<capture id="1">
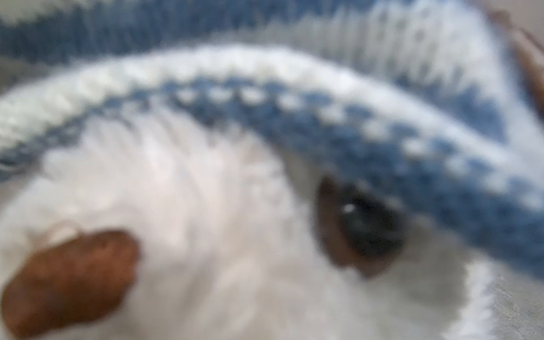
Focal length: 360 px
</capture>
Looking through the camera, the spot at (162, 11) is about 5.1 centimeters away.
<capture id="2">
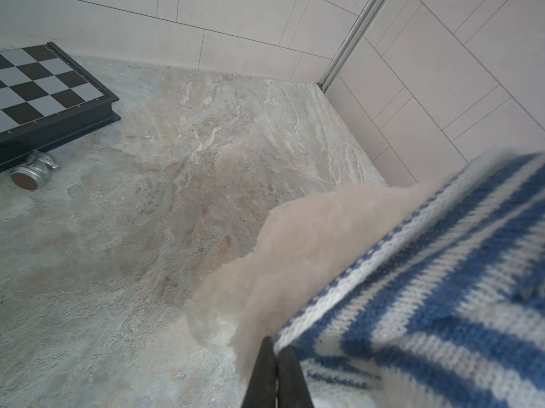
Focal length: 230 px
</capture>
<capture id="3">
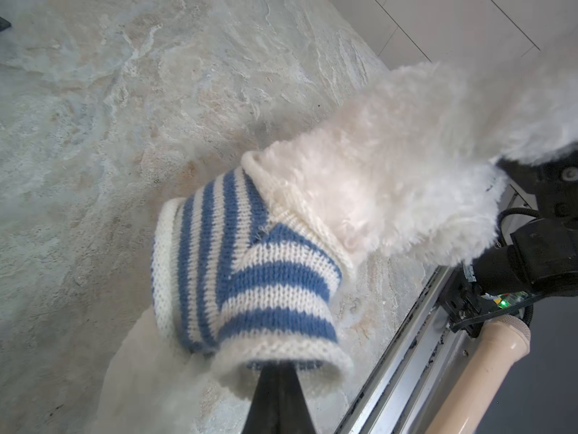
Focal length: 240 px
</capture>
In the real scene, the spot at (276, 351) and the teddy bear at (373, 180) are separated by 7.8 centimeters, point to point.
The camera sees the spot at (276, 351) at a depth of 7.3 centimeters.
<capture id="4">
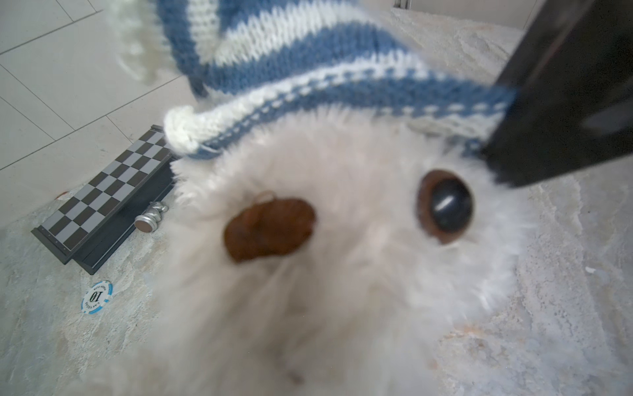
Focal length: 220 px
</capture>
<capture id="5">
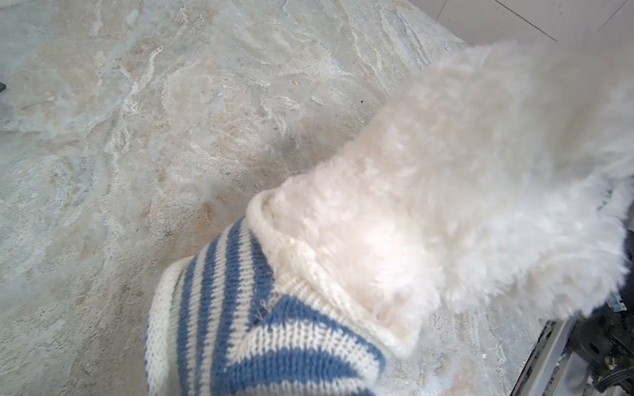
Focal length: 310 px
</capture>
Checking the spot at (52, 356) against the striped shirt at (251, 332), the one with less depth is the striped shirt at (251, 332).
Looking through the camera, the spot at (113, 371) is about 21.2 centimeters away.
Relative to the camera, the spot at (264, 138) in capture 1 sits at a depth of 5.3 centimeters.
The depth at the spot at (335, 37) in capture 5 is 52.6 centimeters.
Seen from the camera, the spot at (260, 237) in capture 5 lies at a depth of 11.1 centimeters.
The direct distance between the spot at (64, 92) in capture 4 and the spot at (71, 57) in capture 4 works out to 5.8 centimeters.
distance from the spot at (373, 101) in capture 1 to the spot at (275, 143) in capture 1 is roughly 1.3 centimeters
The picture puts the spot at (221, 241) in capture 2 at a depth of 36.4 centimeters.
